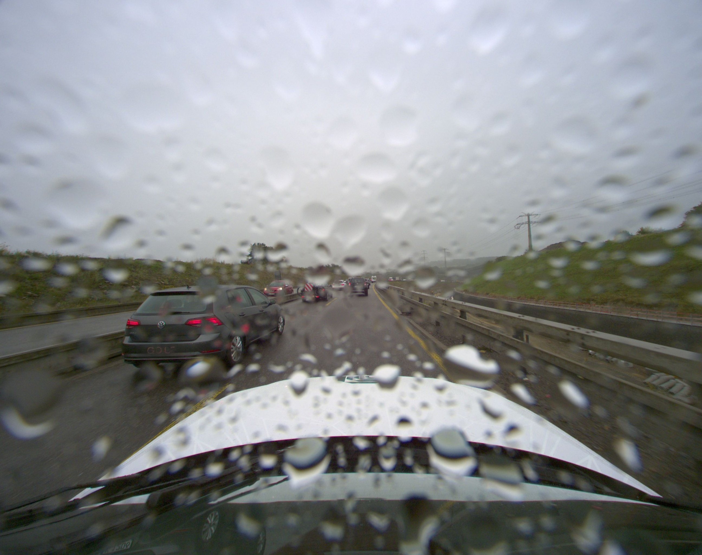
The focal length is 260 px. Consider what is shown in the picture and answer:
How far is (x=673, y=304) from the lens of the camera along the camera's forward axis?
3804 centimetres

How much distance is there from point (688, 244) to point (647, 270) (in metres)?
11.2

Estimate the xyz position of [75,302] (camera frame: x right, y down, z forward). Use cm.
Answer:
(-1842, 172, 1725)

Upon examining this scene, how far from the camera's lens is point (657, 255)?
168 ft

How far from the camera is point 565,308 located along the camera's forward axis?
54344mm

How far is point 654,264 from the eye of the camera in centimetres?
4916

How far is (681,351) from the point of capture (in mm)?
32912

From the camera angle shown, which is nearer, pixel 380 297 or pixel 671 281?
pixel 380 297

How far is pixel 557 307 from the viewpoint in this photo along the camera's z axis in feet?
189

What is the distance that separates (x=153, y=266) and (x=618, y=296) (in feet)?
240

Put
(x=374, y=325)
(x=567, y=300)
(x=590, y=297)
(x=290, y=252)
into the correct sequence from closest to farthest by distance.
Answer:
(x=374, y=325) → (x=290, y=252) → (x=590, y=297) → (x=567, y=300)

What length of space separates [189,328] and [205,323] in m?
0.22

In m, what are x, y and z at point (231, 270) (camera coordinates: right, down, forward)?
(-22.59, -0.94, 47.82)

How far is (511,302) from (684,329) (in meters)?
47.1

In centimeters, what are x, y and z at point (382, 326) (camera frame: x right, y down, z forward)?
(83, 157, 825)

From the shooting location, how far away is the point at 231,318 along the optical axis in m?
4.38

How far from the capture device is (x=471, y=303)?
208 inches

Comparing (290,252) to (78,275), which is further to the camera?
(78,275)

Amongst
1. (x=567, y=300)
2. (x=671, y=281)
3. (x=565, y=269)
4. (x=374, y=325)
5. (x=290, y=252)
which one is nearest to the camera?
(x=374, y=325)

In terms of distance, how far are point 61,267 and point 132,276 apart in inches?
222

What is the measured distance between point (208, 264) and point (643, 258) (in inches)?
3270

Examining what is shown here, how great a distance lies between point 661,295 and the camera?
135ft

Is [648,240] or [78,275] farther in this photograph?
[648,240]
